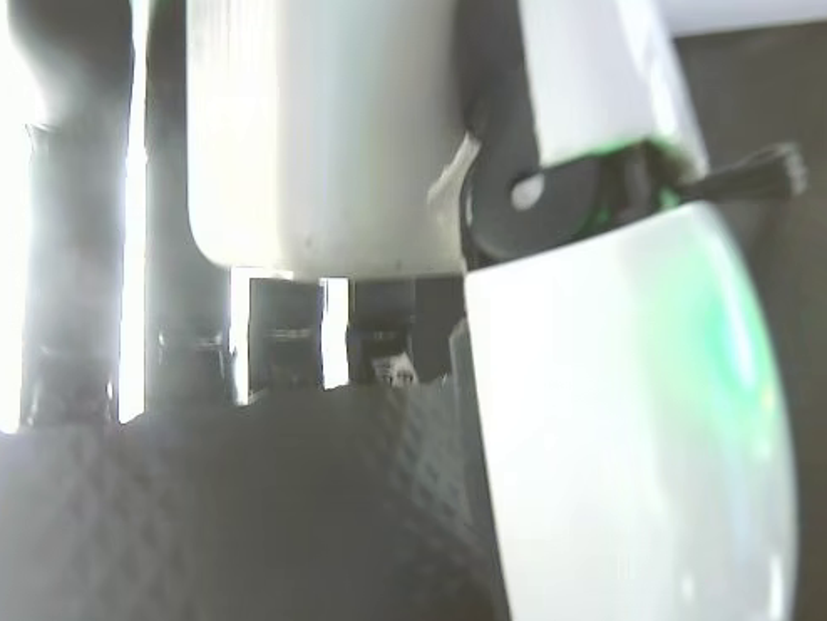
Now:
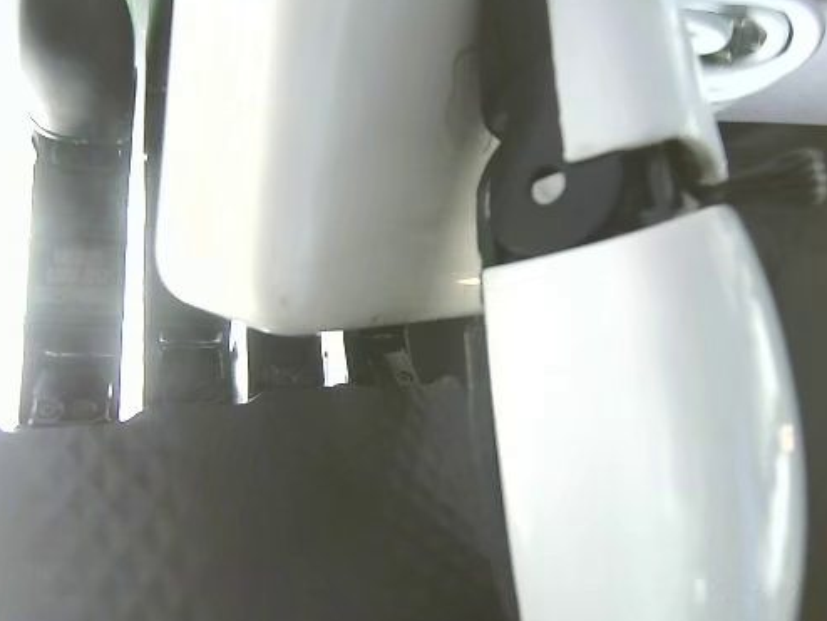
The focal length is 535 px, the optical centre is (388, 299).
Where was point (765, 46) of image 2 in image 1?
out of view
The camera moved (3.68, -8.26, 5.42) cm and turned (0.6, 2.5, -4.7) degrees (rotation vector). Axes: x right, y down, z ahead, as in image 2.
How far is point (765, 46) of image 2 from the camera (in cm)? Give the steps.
Match in image 1: out of view, so can't triangulate
Estimated depth ≈ 19.4 cm
